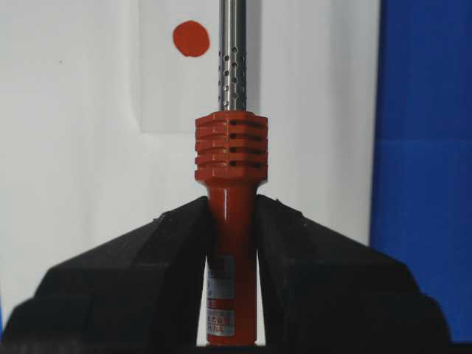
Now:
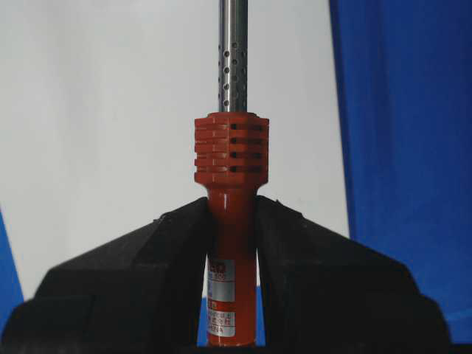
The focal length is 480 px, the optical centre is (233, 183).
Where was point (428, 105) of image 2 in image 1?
out of view
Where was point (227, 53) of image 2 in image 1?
moved
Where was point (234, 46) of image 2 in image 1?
moved
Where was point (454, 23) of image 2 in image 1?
out of view
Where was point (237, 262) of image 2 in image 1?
moved
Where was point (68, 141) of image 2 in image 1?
hidden
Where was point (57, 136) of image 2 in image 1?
hidden
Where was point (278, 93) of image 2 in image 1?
hidden
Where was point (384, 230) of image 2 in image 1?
out of view
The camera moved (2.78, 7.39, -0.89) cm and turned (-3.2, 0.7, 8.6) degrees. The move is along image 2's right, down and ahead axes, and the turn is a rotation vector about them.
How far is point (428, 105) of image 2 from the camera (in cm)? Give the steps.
Match in image 1: out of view, so can't triangulate
Depth by eye ≈ 33.0 cm
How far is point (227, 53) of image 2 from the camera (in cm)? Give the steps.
Match in image 1: it moved, so can't triangulate
Depth by eye ≈ 15.3 cm
